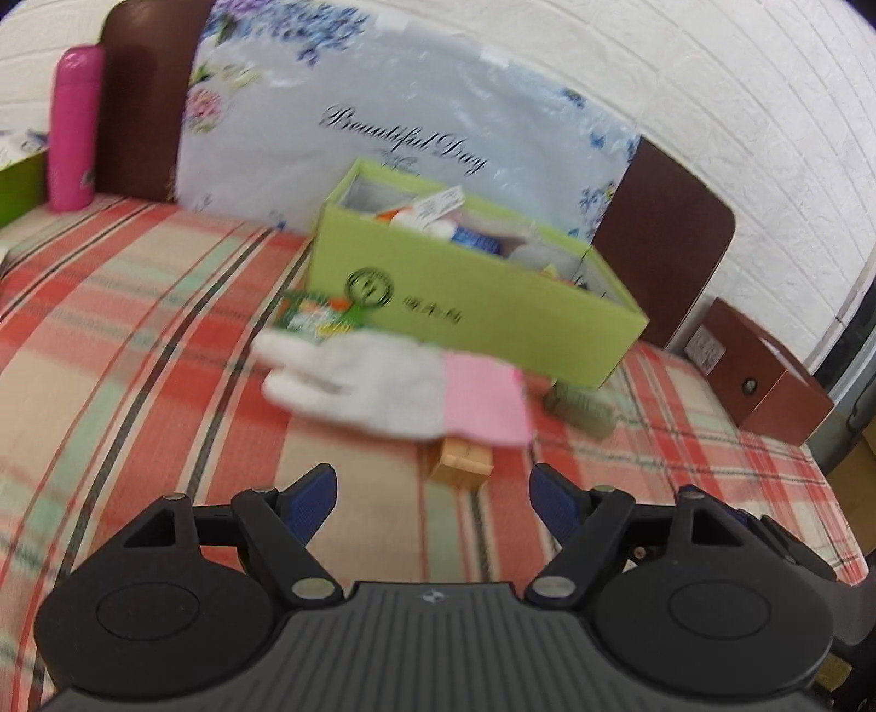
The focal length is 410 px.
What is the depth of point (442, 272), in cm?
28.8
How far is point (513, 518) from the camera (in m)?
0.23
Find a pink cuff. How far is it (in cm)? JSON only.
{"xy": [485, 398], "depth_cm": 24.1}
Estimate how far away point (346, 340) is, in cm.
21.2
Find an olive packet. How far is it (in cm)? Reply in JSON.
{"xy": [581, 408], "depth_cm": 31.0}
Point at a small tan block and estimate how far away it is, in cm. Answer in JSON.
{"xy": [460, 466], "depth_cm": 22.0}
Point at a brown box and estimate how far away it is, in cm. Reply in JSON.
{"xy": [767, 378], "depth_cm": 40.4}
